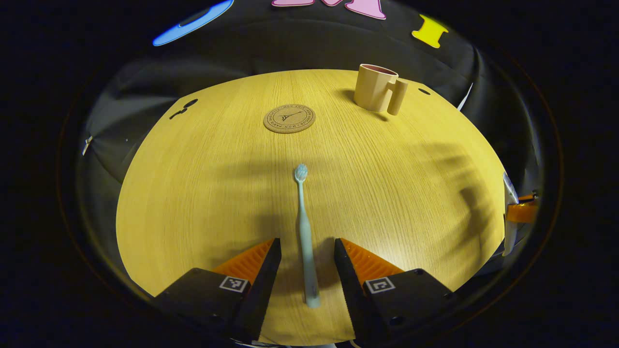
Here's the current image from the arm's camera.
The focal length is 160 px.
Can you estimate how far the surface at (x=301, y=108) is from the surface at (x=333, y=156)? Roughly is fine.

5 in

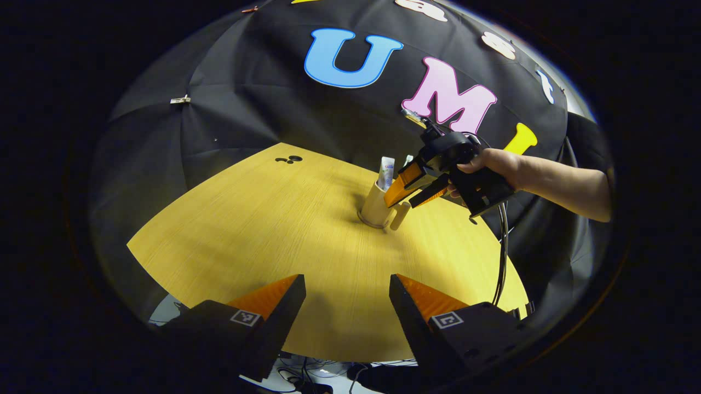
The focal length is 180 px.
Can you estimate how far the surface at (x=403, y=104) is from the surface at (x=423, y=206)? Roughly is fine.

16 in

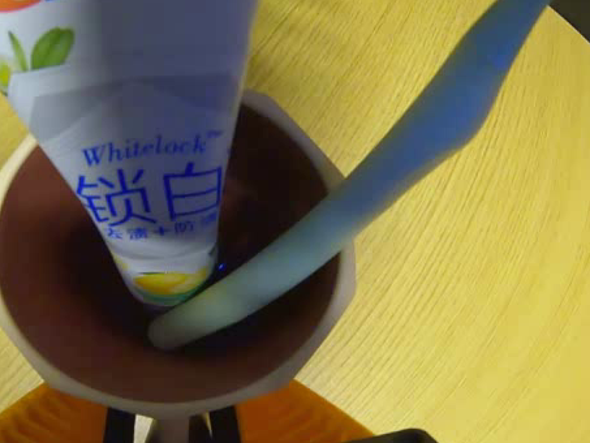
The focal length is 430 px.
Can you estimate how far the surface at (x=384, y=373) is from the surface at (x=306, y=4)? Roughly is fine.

9 in

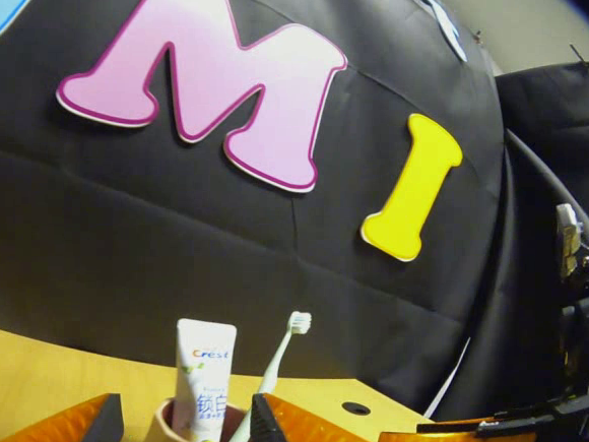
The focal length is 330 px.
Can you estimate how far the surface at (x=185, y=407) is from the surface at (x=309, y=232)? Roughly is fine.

14 in

